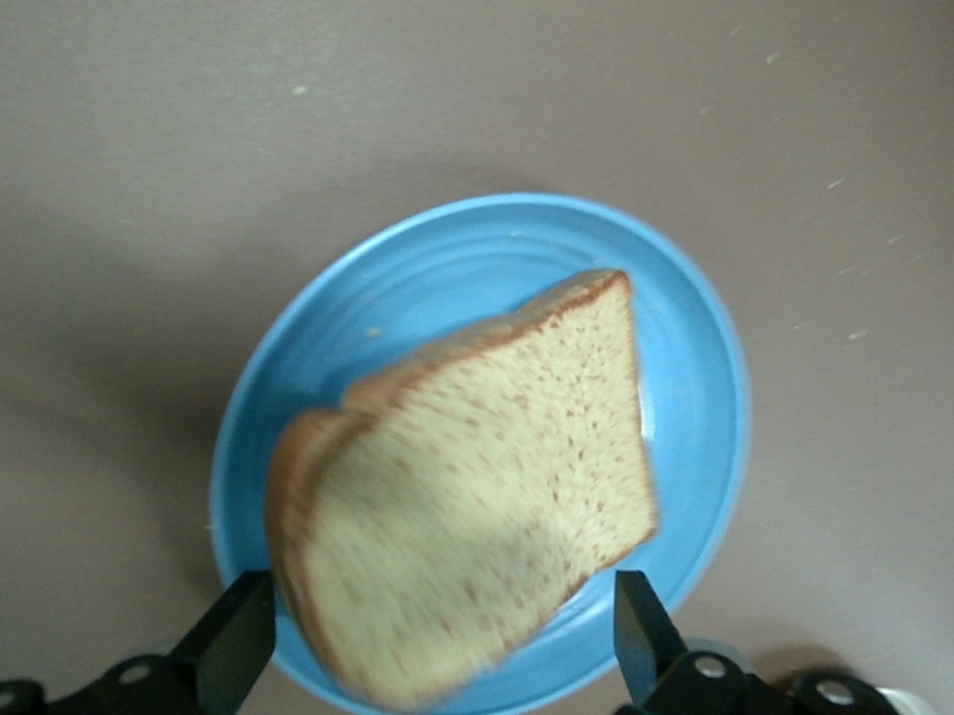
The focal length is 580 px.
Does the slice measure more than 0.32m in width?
no
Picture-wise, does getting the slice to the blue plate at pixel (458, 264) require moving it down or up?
up
